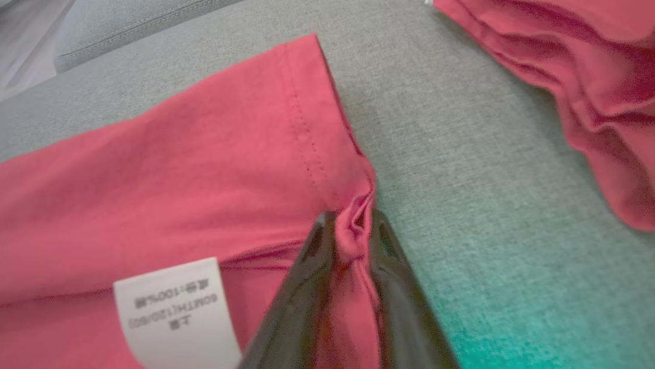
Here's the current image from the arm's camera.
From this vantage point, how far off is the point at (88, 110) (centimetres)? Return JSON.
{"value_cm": 20.6}
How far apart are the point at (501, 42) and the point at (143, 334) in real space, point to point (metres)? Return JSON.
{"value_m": 0.162}
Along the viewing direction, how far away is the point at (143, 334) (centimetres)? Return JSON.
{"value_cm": 8.3}
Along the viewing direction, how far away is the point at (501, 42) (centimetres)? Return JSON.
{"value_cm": 11.6}
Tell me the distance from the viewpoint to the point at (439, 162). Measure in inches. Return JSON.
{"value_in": 4.1}
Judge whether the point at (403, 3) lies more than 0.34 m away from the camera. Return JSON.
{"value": false}
